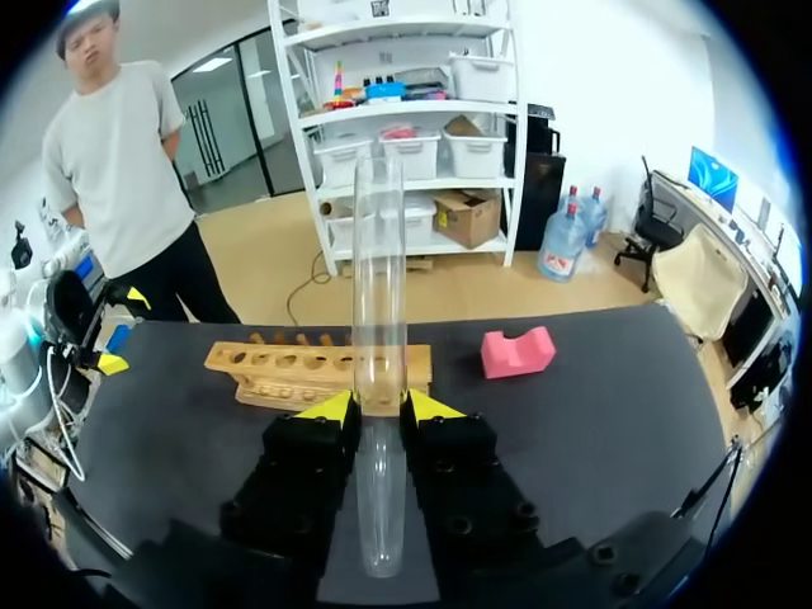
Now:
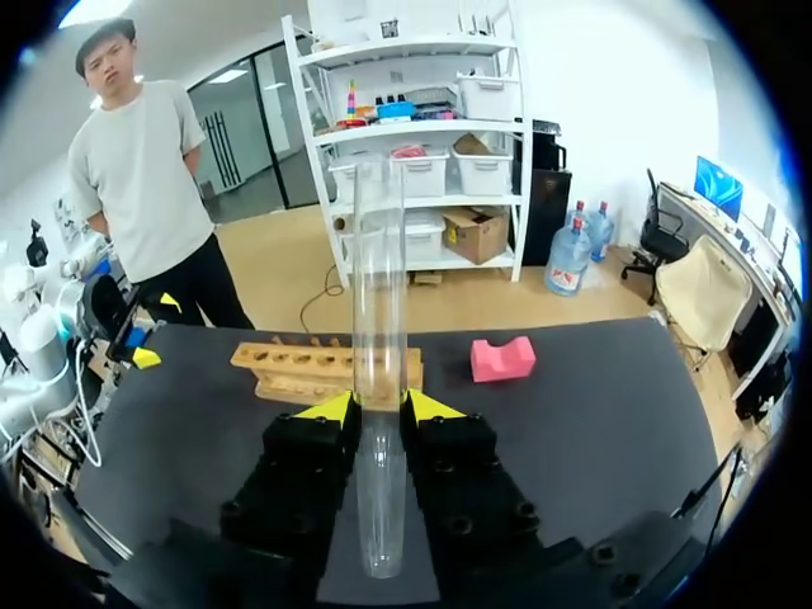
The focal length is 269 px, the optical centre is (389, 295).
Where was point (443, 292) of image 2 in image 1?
[434, 278]
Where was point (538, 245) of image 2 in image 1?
[531, 229]
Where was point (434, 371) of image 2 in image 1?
[442, 367]
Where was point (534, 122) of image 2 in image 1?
[528, 105]
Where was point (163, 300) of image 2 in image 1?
[130, 295]
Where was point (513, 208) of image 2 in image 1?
[505, 192]
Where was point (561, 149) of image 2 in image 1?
[555, 133]
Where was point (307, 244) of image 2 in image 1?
[292, 231]
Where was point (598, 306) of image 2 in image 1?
[592, 292]
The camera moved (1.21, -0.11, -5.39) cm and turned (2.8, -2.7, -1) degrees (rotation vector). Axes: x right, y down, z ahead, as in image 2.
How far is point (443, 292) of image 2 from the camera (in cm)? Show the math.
Match in image 1: (434, 278)
Lens distortion: small
Without the rotation = (434, 278) rotated by (-2.8, 2.7, 1) degrees = (447, 292)
Shift in x = 447 − 443 = 4 px, too small to triangulate
Depth ≈ 164.7 cm
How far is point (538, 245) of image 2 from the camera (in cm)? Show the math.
Match in image 1: (531, 229)
Lens distortion: too large to triangulate
Depth ≈ 160.6 cm
